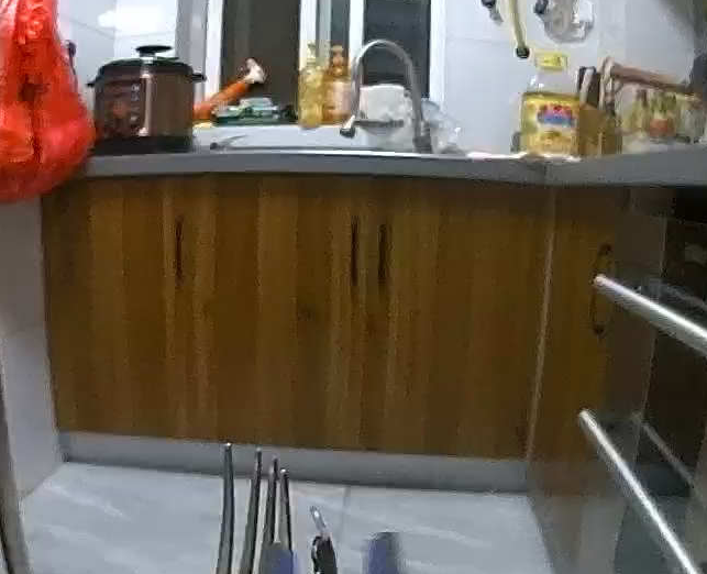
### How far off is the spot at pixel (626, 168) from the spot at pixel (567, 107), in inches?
roughly 36.1 in

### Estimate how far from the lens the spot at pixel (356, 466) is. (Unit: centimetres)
159.0 cm, roughly.

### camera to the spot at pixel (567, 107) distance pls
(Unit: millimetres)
Maybe 1718 mm.

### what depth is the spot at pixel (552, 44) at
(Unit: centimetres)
192.1 cm from the camera.

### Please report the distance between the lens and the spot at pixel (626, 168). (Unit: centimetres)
About 88.0 cm from the camera.

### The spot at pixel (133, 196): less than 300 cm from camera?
yes

